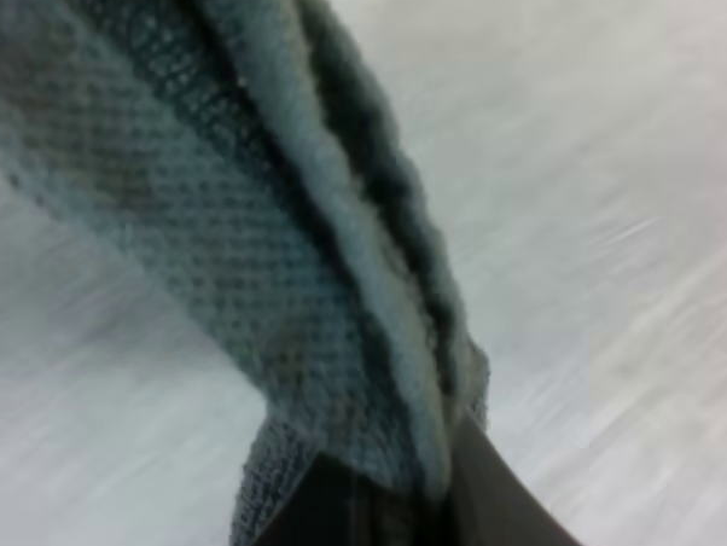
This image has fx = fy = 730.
Operator: Quick one: depth of point (x=16, y=370)?
[1] 9 inches [2] 4 inches [3] 2 inches [4] 1 inch
Robot: [1] 9 inches
Operator: Tell me if point (x=500, y=234) is nearer to the camera than 5 inches.
[1] Yes [2] No
Robot: [2] No
Operator: Guess how far point (x=575, y=476) is from the lens.
[1] 11 inches [2] 19 inches
Robot: [1] 11 inches
